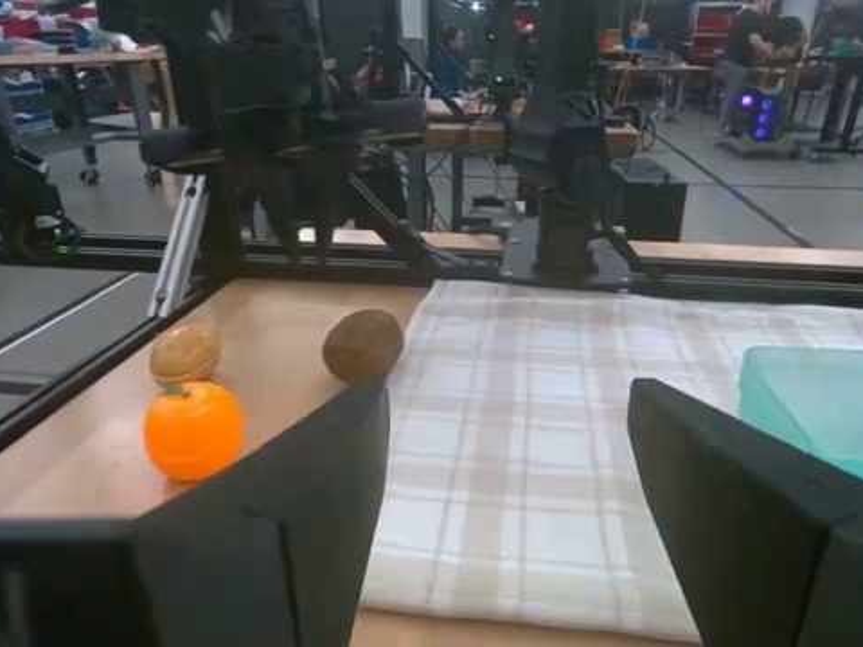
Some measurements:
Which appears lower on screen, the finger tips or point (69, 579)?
point (69, 579)
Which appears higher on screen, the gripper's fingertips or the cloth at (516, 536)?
the gripper's fingertips
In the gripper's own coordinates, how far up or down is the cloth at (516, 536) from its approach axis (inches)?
5.8 down
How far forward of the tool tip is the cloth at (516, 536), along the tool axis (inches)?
5.4
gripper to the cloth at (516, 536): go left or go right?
right
